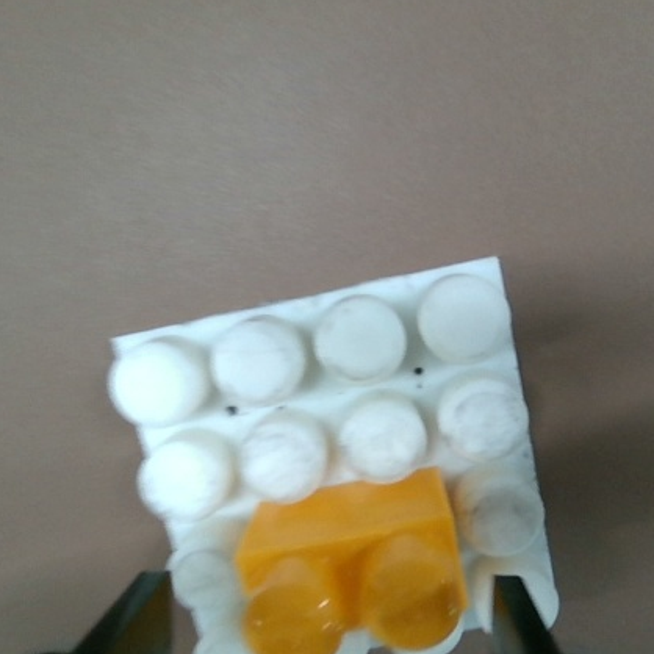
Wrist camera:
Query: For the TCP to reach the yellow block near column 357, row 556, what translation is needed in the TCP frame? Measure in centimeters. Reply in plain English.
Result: To get to the yellow block near column 357, row 556: 0.7 centimeters to the right, 0.9 centimeters up and 0.3 centimeters forward.
